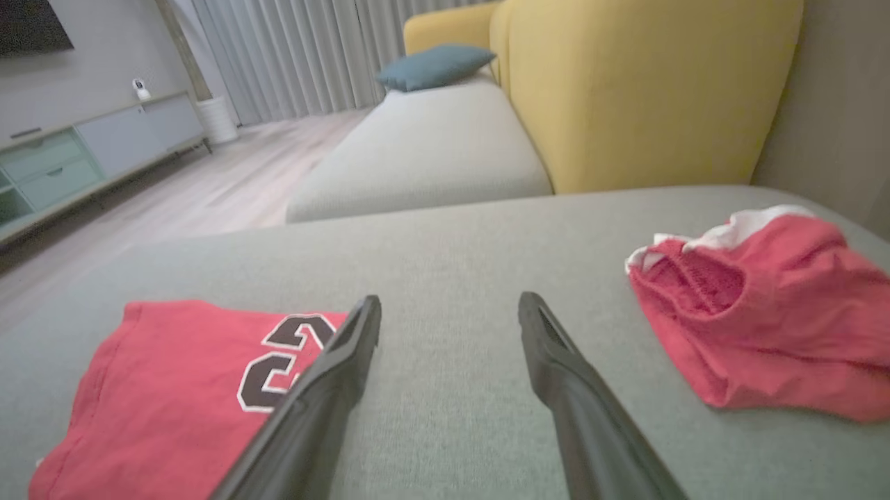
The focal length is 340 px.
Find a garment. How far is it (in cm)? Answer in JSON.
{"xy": [765, 299], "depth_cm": 19.3}
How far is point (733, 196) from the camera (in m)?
0.428
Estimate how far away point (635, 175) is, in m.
0.554
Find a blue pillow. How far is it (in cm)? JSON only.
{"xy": [437, 67], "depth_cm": 155.0}
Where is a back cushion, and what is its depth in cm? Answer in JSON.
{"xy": [647, 78], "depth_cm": 47.2}
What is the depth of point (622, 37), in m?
0.454
